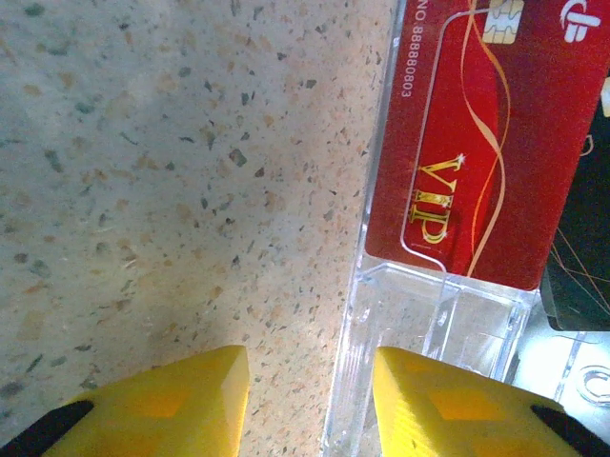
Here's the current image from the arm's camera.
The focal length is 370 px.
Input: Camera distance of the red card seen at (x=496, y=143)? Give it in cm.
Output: Roughly 9.1 centimeters.
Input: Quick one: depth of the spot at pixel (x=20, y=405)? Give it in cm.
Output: Roughly 6.3 centimeters.
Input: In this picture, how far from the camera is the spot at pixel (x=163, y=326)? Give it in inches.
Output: Roughly 3.2 inches.
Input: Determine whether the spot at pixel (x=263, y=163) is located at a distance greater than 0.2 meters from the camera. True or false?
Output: False.
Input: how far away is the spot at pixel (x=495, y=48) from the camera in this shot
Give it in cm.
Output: Roughly 8.8 centimeters.
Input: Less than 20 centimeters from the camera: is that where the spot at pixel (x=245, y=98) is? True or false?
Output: True.
